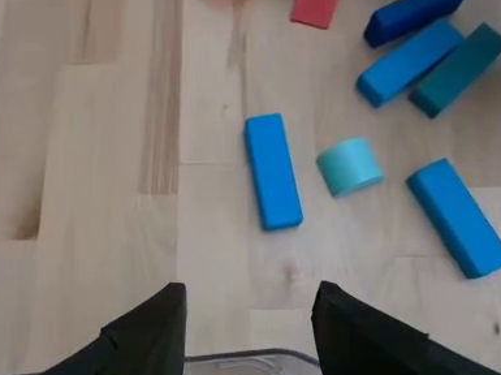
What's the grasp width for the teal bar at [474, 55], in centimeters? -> About 2.3 cm.
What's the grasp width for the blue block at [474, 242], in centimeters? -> About 2.8 cm.
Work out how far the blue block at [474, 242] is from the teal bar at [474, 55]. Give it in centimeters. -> My estimate is 13.1 cm.
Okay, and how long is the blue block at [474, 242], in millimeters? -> 74 mm.
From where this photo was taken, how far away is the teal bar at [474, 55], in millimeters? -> Somewhere near 286 mm.
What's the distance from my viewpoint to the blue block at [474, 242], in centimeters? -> 25.7 cm.
